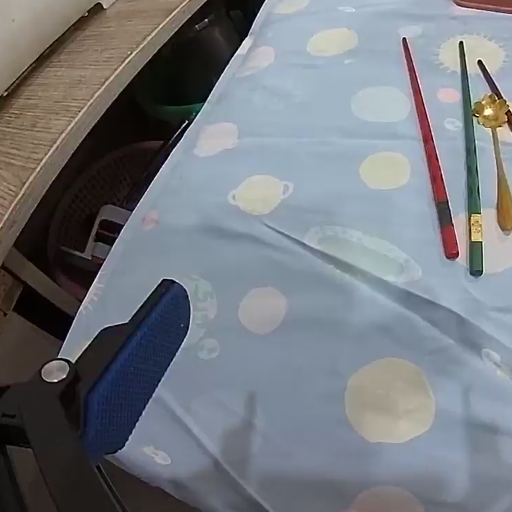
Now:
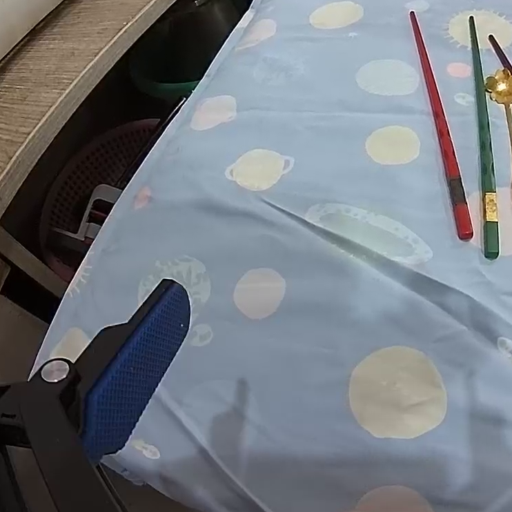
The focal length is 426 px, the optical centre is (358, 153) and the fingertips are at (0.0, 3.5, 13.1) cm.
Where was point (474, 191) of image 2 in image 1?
[460, 213]
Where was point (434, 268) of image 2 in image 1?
[423, 286]
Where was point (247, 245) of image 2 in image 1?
[250, 265]
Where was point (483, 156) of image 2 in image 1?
[469, 179]
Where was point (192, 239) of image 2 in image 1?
[198, 260]
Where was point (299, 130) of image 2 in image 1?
[297, 155]
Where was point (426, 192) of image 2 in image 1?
[416, 214]
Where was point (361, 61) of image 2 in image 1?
[356, 88]
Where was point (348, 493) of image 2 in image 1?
[346, 495]
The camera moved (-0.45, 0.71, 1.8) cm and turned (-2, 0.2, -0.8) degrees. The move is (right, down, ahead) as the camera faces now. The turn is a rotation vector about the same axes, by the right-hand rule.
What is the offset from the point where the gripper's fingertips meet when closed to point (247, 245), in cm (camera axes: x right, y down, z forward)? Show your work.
In image 1: (250, 265)
Lens distortion: small
Without the rotation = (250, 265) rotated by (2, -0.2, 0.8) degrees = (248, 248)
Shift in y = 248 − 245 = 3 px, too small to triangulate
Depth ≈ 23.9 cm
Right of the camera ≈ -6.5 cm
Down from the camera ≈ 5.4 cm
Offset = (right, down, depth) − fingertips = (-6.5, 5.4, 23.9) − (0.0, 3.5, 13.1) = (-6.5, 1.9, 10.8) cm
Would the fingertips close on that exact spot? no
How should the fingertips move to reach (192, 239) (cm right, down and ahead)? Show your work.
In image 1: (198, 260)
Lens distortion: too large to triangulate
Depth ≈ 24.7 cm
Right of the camera ≈ -10.3 cm
Down from the camera ≈ 5.3 cm
Offset = (right, down, depth) − fingertips = (-10.3, 5.3, 24.7) − (0.0, 3.5, 13.1) = (-10.3, 1.8, 11.6) cm
Would the fingertips close on that exact spot? no
